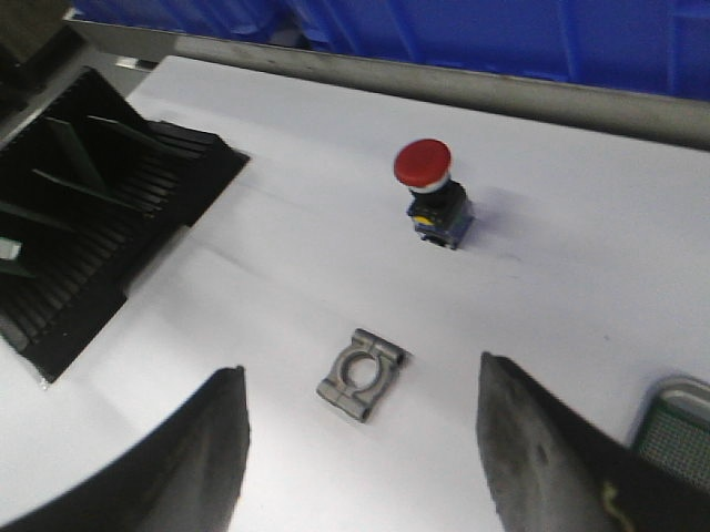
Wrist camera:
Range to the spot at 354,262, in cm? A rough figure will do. 42 centimeters
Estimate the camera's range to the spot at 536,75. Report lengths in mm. 417 millimeters
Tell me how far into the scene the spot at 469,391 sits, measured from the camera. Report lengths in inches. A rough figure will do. 13 inches
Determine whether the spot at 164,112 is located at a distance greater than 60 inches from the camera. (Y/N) N
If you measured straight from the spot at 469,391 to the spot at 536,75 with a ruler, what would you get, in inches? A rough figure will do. 10 inches
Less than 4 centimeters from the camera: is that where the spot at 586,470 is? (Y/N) N
